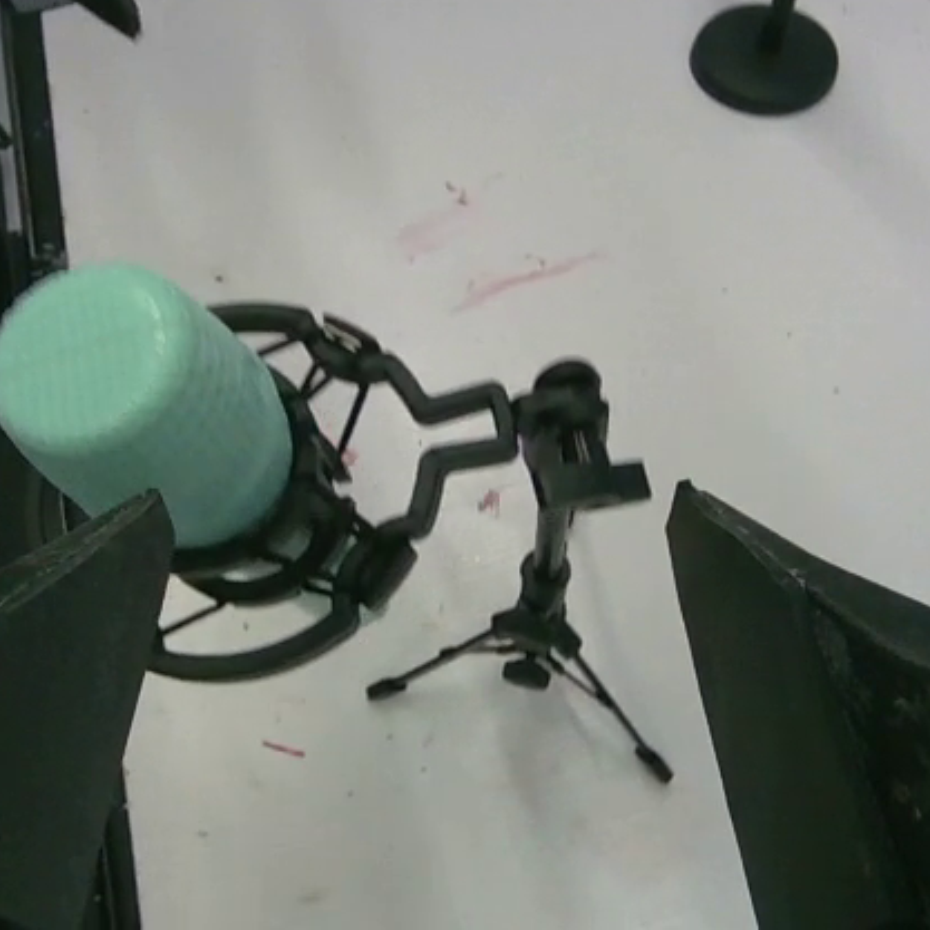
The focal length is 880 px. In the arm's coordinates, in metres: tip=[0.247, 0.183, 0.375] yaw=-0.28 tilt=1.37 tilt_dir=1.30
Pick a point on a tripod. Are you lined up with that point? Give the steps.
Tripod: pixel (560, 418)
Going straight down, the gripper lands at: (457, 756)
Offset right in the image ≈ 0.030 m
Offset up in the image ≈ 0.040 m
Image right, in the arm's axes = (cos(yaw), sin(yaw)) = (cos(-0.28), sin(-0.28)) = (0.961, -0.276)
Image up, in the arm's axes = (-sin(yaw), cos(yaw)) = (0.276, 0.961)
Move = offset right · image right + offset up · image up = 0.030 · (0.961, -0.276) + 0.040 · (0.276, 0.961) = (0.040, 0.030) m
New position = tip + move = (0.247, 0.183) + (0.040, 0.030) = (0.287, 0.213) m
Distance to move = √(0.040² + 0.030²) = 0.050 m
Lined up (within 0.02 m)? 0.050 ≥ 0.02, so no
